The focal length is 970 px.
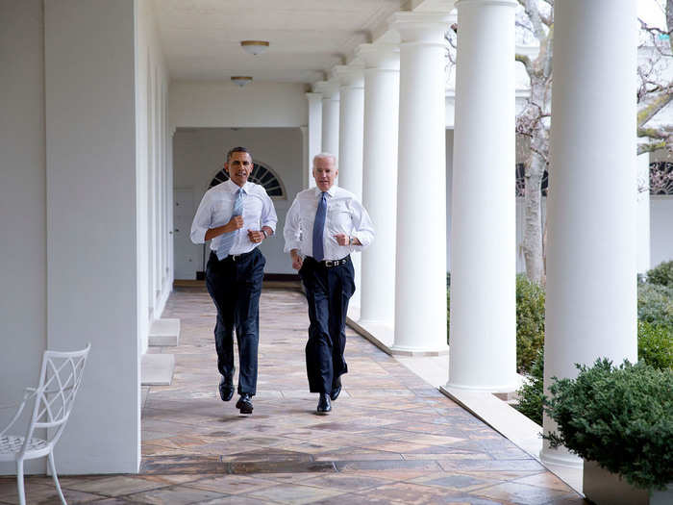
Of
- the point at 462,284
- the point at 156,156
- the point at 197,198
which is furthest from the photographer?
the point at 197,198

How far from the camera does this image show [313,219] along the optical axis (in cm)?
699

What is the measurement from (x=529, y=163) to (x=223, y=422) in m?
9.62

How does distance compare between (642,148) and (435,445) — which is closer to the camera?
(435,445)

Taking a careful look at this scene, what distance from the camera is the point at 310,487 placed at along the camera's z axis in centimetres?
496

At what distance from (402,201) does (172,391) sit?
10.9 ft

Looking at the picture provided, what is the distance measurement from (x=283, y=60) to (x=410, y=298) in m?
6.82

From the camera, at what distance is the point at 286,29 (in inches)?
493

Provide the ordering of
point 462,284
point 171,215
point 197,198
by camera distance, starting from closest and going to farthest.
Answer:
point 462,284, point 171,215, point 197,198

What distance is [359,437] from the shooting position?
6.15 metres

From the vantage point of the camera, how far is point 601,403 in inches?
171

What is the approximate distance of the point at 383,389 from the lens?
7.99 meters

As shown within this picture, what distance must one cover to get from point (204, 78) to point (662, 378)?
14524 millimetres

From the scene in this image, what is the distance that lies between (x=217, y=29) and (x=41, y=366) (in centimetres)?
858

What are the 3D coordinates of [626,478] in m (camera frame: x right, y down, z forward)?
(1.22, 0.95, 4.08)

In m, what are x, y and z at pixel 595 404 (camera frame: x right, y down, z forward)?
(1.17, 0.69, 4.37)

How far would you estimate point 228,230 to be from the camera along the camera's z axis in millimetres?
6715

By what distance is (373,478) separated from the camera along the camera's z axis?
5.15m

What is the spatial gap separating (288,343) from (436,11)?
13.2ft

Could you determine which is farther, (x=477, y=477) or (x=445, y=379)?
(x=445, y=379)

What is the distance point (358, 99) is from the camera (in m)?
13.9

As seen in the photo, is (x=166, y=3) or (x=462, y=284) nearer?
(x=462, y=284)

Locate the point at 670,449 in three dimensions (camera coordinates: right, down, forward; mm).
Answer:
(1386, 817, 4008)
